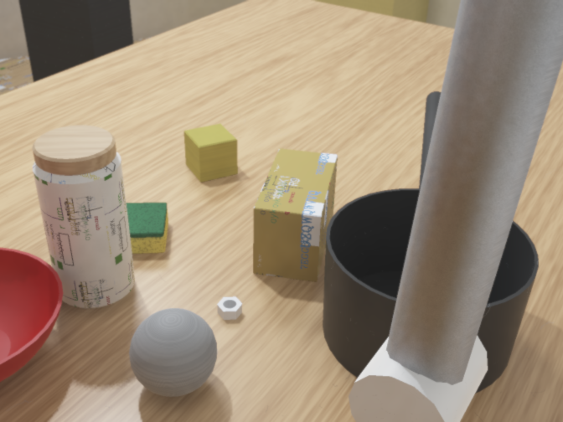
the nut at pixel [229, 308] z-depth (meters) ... 0.61
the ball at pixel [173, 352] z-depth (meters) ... 0.49
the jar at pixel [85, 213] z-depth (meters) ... 0.56
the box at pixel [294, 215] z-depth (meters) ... 0.62
